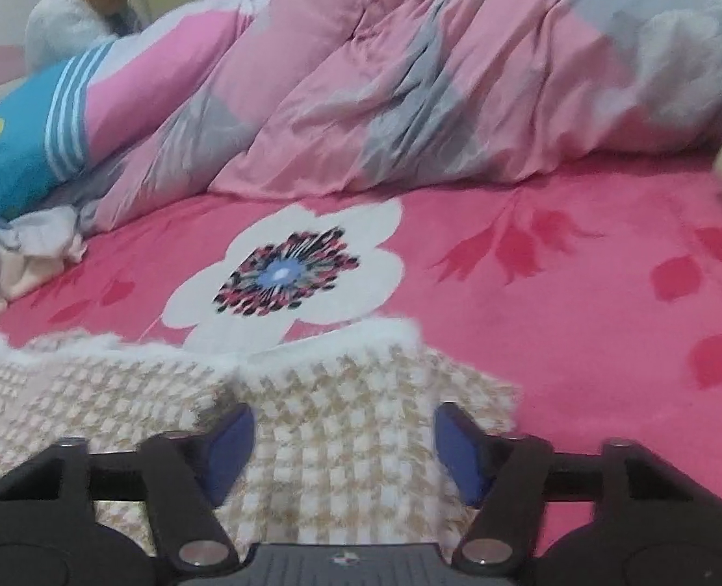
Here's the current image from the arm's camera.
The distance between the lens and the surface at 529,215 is 40.4 centimetres.
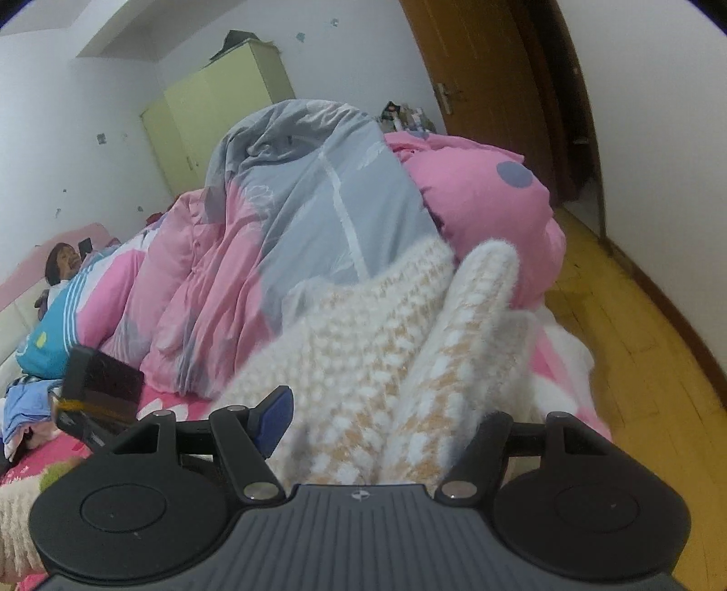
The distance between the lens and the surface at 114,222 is 168.8 centimetres.
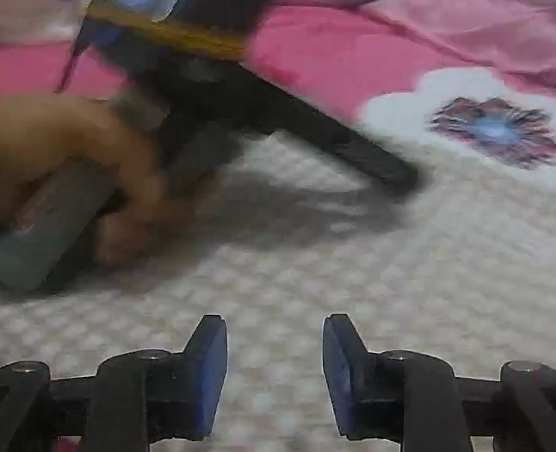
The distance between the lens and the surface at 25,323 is 22.7 centimetres.
